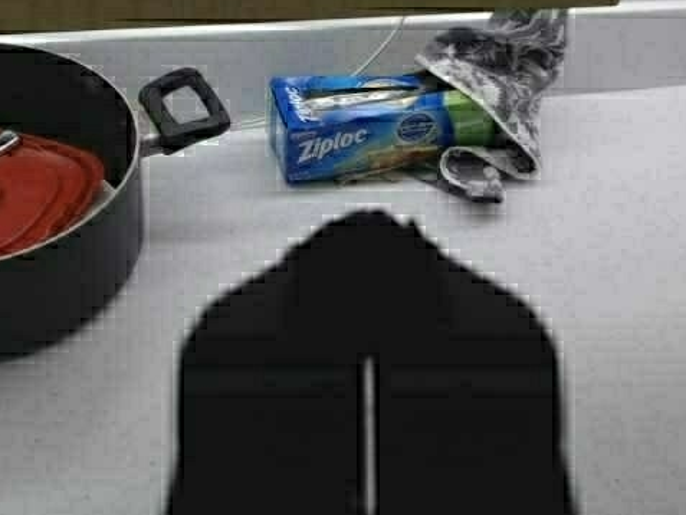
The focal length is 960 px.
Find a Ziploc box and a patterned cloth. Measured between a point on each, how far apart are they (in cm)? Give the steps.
Ziploc box: at (332, 125), depth ~ 74.6 cm
Patterned cloth: at (505, 64), depth ~ 80.2 cm
Gap across the image ~ 15.3 cm
Depth gap = 80.2 - 74.6 = 5.6 cm
Straight-line distance = sqrt(gap across the image**2 + depth gap**2) = sqrt(15.3**2 + 5.6**2) = 16.3 cm
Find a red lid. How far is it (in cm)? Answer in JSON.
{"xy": [13, 202], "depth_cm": 69.3}
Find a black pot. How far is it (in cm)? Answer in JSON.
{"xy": [3, 308], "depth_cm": 58.7}
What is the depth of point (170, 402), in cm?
62.1
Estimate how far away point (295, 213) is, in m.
0.76
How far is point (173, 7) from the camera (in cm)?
37.6
